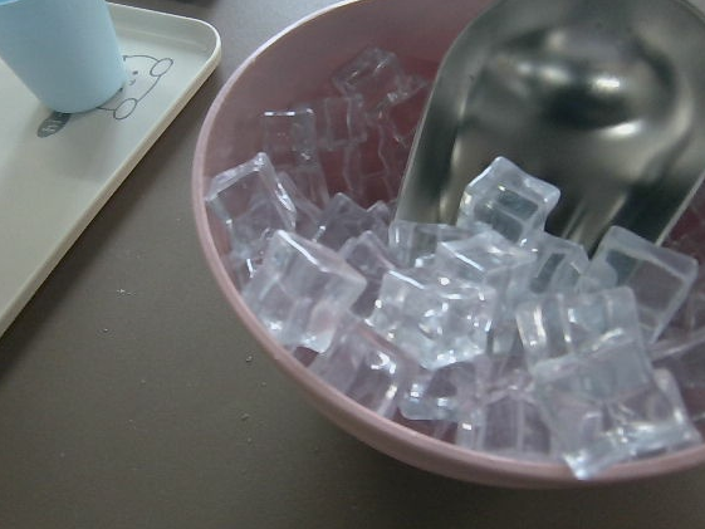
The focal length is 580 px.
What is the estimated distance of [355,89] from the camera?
0.252 metres

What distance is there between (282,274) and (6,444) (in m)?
0.165

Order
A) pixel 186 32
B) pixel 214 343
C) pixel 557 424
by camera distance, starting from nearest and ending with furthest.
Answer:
pixel 557 424
pixel 214 343
pixel 186 32

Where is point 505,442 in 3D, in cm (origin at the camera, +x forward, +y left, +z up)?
(16.9, -4.4, -5.1)

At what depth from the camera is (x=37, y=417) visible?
0.264 m

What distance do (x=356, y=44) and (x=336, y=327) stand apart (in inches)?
5.08

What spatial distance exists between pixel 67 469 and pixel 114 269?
0.102 m

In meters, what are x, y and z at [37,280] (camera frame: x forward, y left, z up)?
(0.301, 0.164, -0.009)

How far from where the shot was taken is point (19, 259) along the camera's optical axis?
31.3 cm

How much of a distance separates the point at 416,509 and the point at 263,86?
176mm

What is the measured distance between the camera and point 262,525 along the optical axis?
0.756 feet

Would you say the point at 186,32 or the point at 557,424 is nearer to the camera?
the point at 557,424

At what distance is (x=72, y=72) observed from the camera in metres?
0.343

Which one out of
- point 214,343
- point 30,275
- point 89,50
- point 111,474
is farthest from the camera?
point 89,50

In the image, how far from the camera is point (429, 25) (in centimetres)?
25.0

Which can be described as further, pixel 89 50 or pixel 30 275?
pixel 89 50

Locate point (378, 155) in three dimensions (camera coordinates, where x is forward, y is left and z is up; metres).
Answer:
(0.263, -0.012, 0.049)

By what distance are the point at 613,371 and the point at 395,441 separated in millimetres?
68

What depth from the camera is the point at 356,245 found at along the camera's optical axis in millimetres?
229

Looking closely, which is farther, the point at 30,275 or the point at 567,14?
the point at 30,275

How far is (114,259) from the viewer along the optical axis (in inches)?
12.12

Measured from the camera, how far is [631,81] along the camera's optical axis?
21.9cm

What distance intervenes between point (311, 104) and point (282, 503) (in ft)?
0.539
